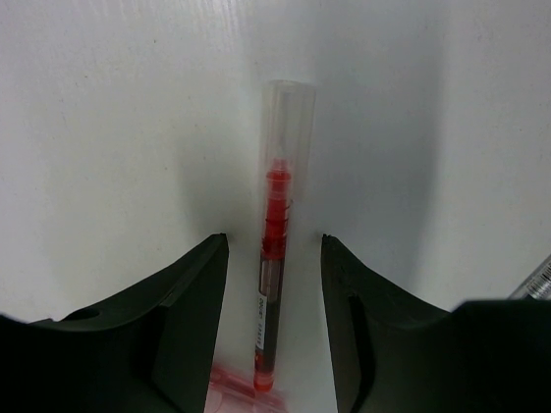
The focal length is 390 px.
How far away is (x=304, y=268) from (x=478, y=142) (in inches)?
3.22

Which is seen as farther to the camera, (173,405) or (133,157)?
(133,157)

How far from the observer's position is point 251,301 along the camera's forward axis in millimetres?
168

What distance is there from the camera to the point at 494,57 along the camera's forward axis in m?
0.12

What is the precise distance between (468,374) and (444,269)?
0.433 feet

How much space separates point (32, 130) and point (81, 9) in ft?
0.15

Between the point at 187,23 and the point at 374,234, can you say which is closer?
the point at 187,23

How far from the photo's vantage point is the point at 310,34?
120mm

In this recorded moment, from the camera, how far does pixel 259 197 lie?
146 millimetres

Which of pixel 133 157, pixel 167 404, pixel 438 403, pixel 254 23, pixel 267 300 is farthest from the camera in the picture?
pixel 267 300

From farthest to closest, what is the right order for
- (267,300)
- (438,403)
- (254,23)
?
(267,300) > (254,23) > (438,403)

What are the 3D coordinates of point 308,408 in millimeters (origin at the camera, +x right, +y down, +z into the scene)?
(17, 104, 198)

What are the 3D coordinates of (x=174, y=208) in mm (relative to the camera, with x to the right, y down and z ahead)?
(-39, 1, 149)

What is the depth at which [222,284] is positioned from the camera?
14.2 cm

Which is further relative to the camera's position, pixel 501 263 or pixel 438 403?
pixel 501 263

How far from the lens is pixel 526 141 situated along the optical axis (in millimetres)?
134

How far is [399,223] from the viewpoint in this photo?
15.0 centimetres

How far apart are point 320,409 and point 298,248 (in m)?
0.10

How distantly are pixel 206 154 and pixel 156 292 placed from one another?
6.2cm

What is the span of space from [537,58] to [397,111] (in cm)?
4.8

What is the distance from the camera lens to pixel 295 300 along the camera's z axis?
16.8 centimetres

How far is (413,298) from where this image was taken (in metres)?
0.08

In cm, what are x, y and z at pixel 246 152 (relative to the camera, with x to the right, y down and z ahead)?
(-1.0, -1.9, 13.8)
